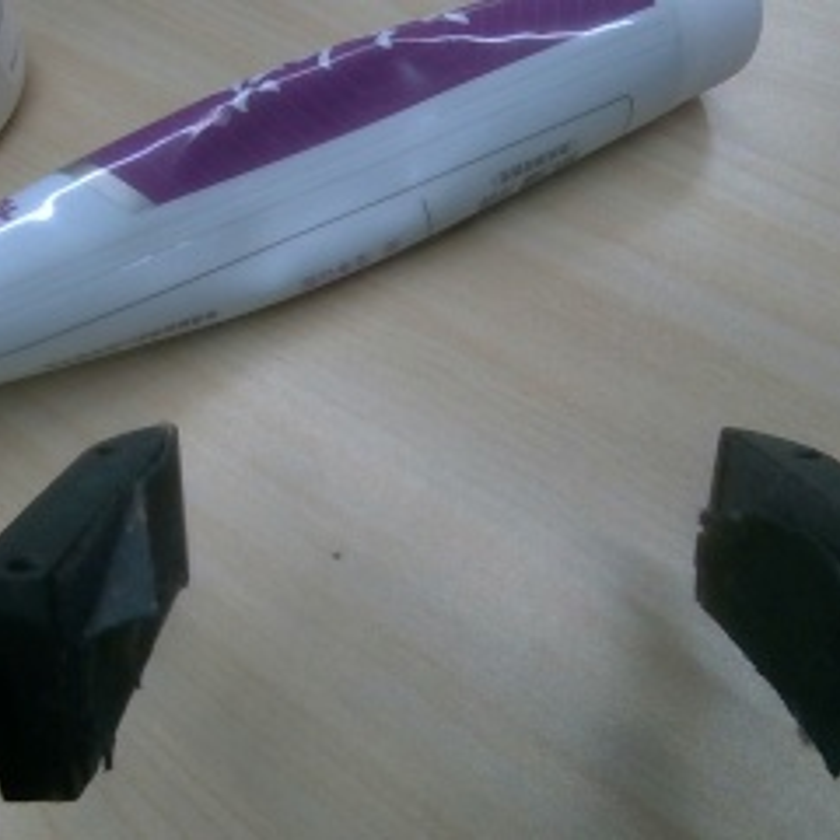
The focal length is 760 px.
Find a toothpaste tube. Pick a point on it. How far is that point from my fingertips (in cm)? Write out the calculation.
Where the fingertips would meet: at (433, 463), depth ≈ 11.2 cm
Toothpaste tube: at (334, 159), depth ≈ 13.4 cm
Forward = object depth - fingertip depth = 13.4 - 11.2 = 2.2 cm
Right of the fingertips ≈ -1.6 cm
Down from the fingertips ≈ -5.3 cm
Distance = √(forward² + right² + down²) = √(2.2² + (-1.6)² + (-5.3)²) = 6.0 cm
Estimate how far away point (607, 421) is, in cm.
13.4
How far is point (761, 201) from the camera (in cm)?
15.4
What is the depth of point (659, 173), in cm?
15.9
